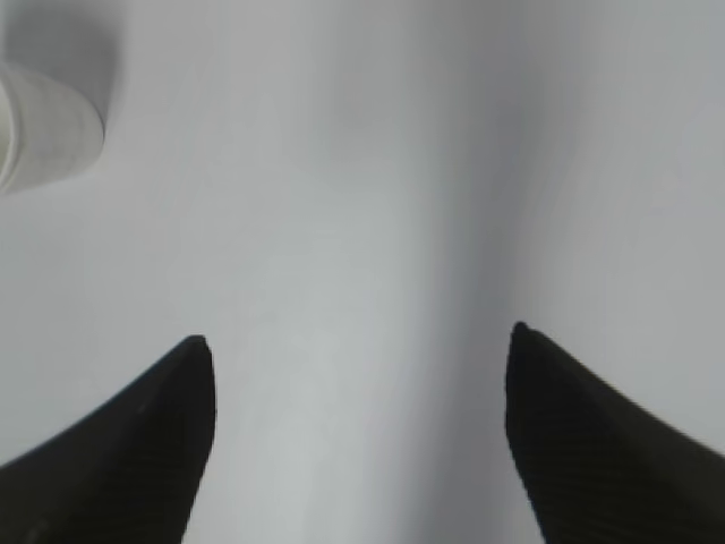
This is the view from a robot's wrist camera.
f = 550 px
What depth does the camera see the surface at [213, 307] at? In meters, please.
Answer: around 0.311 m
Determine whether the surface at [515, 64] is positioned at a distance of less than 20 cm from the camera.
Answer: nope
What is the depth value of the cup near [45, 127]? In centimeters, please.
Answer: around 24.2 cm
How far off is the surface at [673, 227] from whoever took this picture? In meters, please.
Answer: around 0.298 m
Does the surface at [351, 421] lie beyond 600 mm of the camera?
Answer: nope
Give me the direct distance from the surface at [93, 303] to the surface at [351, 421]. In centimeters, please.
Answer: around 15.9 cm
